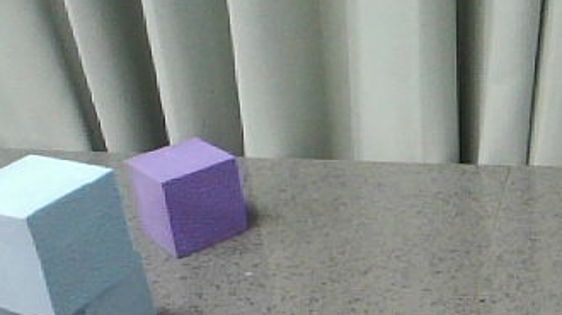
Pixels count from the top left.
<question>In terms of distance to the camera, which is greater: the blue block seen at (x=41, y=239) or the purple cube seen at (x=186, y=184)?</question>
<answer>the purple cube</answer>
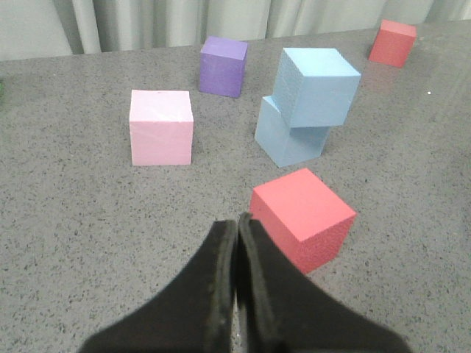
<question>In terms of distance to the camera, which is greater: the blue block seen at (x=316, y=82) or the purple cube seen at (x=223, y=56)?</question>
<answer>the purple cube</answer>
